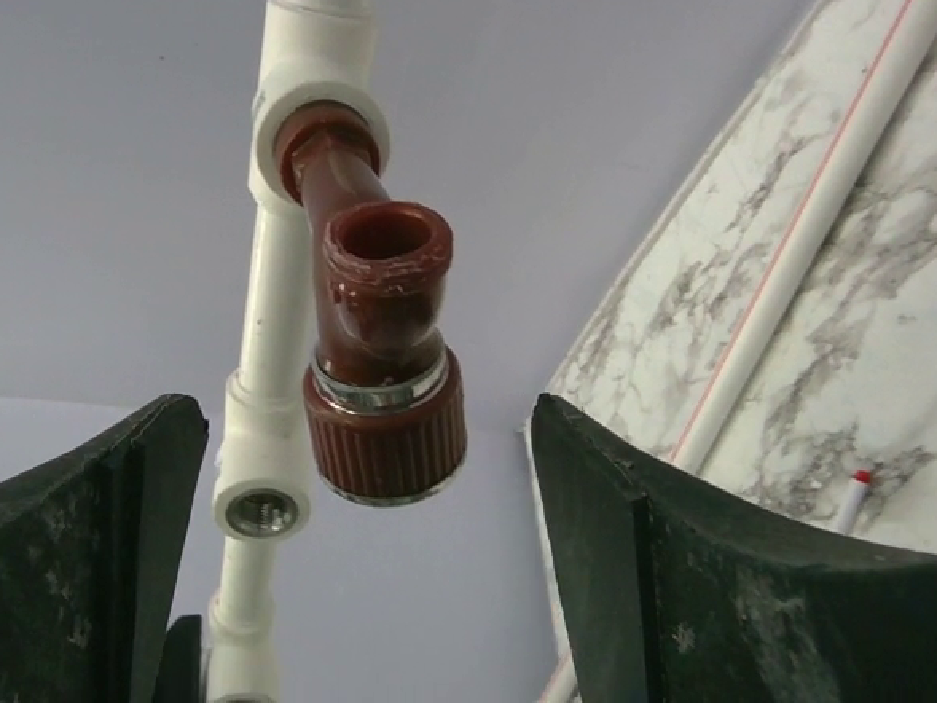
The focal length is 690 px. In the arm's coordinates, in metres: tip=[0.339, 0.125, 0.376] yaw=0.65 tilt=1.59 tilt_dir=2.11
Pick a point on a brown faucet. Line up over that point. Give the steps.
Brown faucet: at (383, 372)
Spot straight below the gripper: (365, 411)
Error right in the image ≈ 0.014 m
Error up in the image ≈ -0.001 m
Image right, in the arm's axes = (cos(yaw), sin(yaw)) = (cos(0.65), sin(0.65)) = (0.796, 0.605)
Image up, in the arm's axes = (-sin(yaw), cos(yaw)) = (-0.605, 0.796)
Move = error right · image right + error up · image up = 0.014 · (0.796, 0.605) + (-0.001) · (-0.605, 0.796) = (0.012, 0.008) m
New position = tip + move = (0.339, 0.125) + (0.012, 0.008) = (0.351, 0.133) m
Distance to move = √(0.012² + 0.008²) = 0.014 m
Lined up before moving (within 0.02 m)? 0.014 < 0.02, so yes
